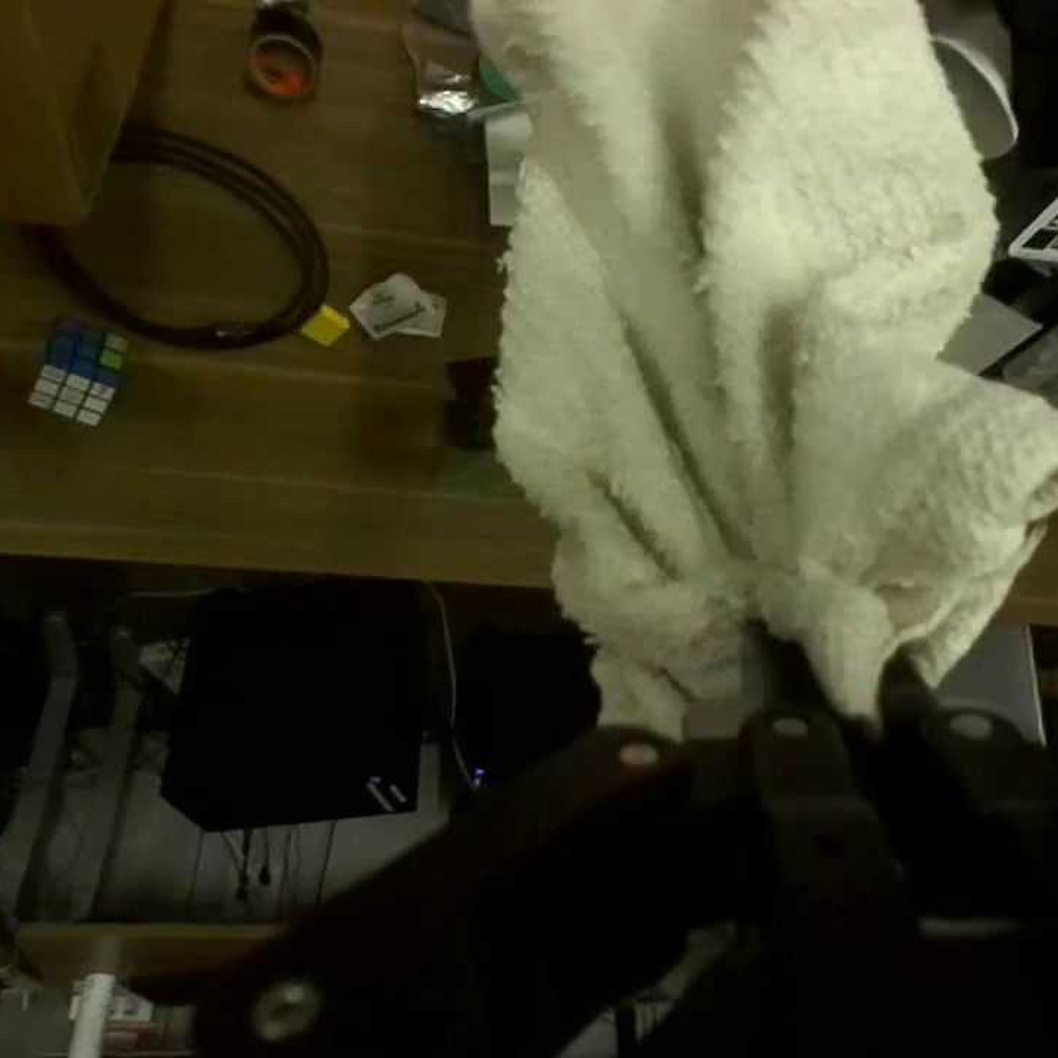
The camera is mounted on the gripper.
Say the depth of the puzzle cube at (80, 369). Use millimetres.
892
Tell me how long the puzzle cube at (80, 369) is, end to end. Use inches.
3.3
